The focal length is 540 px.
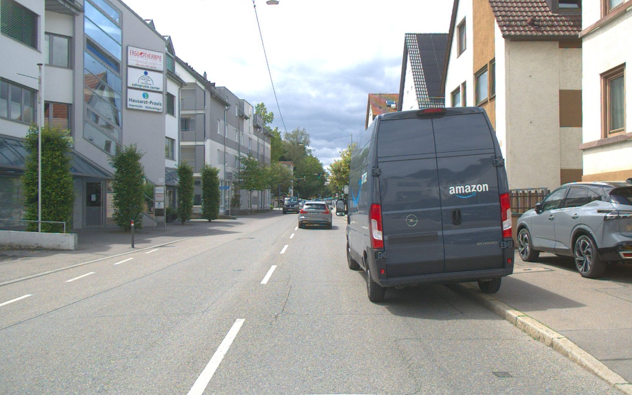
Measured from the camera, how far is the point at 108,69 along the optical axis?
28049 mm

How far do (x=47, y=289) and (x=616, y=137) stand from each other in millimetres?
12824

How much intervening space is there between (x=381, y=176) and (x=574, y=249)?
4.61m

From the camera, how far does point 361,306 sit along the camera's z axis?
26.1 feet

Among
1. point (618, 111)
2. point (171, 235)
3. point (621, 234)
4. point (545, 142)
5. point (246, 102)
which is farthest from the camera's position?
point (246, 102)

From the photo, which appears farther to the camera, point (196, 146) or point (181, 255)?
point (196, 146)

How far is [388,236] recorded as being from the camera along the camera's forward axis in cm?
745

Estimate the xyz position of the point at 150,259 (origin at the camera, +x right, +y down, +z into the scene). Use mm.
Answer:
(-4618, 1660, 15185)

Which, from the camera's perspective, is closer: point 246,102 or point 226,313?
point 226,313

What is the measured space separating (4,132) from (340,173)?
5586cm

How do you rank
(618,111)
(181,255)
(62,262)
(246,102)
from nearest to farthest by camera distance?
(618,111) → (62,262) → (181,255) → (246,102)

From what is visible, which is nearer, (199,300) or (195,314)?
(195,314)

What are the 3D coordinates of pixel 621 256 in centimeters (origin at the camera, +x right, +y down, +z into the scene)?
(489, 90, 858)

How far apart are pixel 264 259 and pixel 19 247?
8.18 meters

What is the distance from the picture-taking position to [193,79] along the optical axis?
52.1 m

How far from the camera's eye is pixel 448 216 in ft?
24.5

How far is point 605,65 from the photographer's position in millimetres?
13390

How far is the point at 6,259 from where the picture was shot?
48.4 ft

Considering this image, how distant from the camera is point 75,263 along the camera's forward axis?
14.2 meters

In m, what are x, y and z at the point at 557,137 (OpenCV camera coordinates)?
(9.10, -2.14, 20.24)

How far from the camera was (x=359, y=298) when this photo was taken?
862 centimetres

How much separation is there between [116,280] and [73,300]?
7.36 feet

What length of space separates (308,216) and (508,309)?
2230cm
